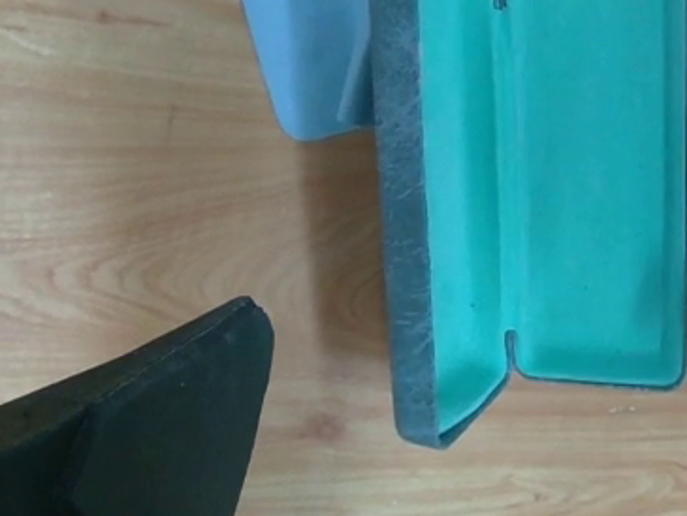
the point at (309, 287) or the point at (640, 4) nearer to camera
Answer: point at (640, 4)
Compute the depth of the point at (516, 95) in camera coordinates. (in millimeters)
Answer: 281
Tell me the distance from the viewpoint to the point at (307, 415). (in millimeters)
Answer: 308
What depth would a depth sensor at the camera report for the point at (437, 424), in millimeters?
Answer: 257
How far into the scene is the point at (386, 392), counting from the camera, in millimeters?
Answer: 313
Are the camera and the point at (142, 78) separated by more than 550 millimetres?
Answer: No.
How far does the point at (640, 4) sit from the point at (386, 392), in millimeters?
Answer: 168
